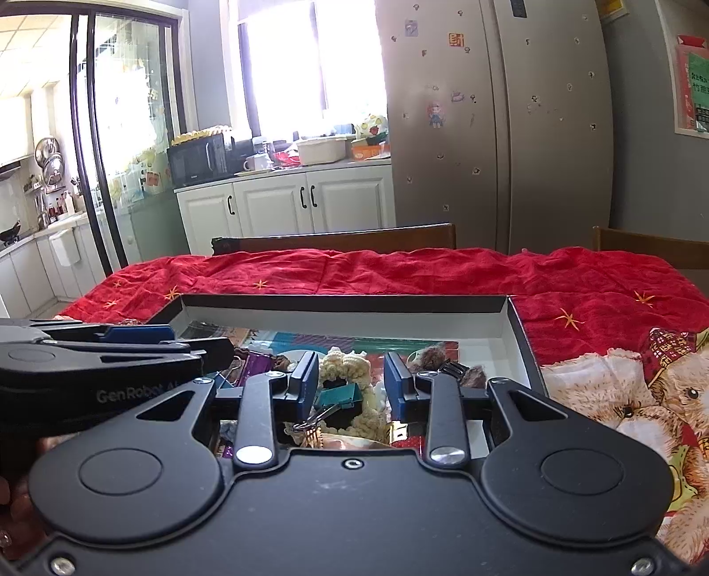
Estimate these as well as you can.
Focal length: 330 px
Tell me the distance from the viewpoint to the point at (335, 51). Its depth is about 1710mm.
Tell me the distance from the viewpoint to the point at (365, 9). Its depth is about 1529mm.
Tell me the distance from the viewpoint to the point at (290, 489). Its depth is about 47mm.
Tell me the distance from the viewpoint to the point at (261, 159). Its depth is about 1724mm.
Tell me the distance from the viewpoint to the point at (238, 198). Its depth is about 1748mm.
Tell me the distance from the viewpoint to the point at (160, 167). Its depth is about 1824mm.
